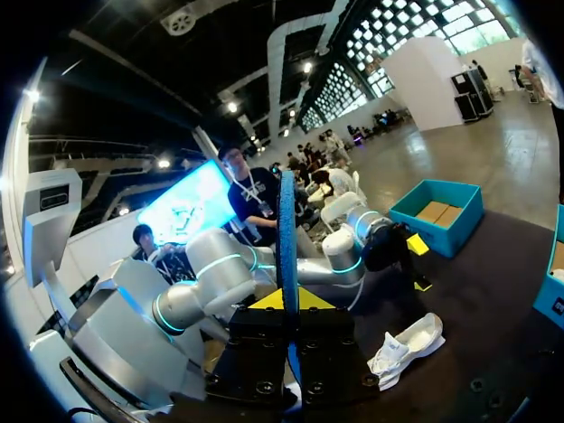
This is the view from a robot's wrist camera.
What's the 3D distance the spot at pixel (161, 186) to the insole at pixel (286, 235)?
about 6.97 m

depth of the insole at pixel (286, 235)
about 0.08 m

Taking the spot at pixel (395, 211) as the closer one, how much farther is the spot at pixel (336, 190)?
about 1.51 m

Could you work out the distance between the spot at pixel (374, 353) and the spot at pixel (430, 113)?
about 5.91 m

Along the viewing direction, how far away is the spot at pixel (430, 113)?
about 3.56 m

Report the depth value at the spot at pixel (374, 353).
about 0.40 m

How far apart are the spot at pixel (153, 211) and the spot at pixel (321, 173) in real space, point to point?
about 2.09 m

